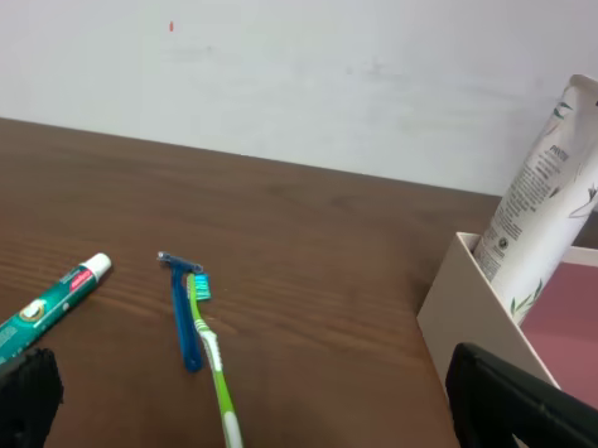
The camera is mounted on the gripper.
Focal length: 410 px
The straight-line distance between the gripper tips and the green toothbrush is 26.7 centimeters.
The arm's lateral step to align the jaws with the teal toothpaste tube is 16.2 centimeters to the left.
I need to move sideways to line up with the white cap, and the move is 12.2 centimeters to the left.
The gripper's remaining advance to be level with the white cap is 22.4 centimeters.
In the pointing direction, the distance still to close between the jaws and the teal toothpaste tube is 13.9 centimeters.
